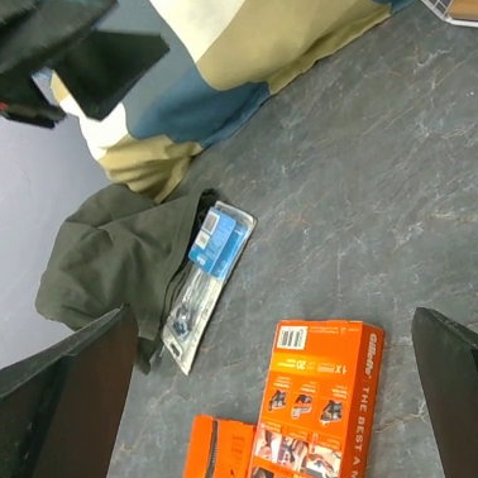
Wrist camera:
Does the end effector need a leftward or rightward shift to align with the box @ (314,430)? right
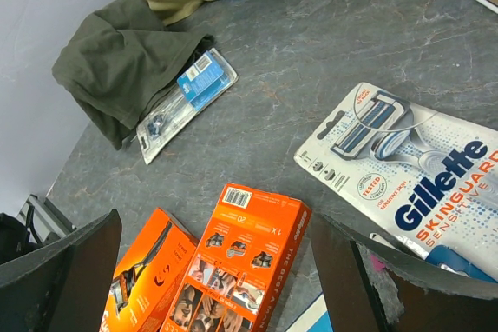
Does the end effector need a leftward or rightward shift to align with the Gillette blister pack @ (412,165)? right
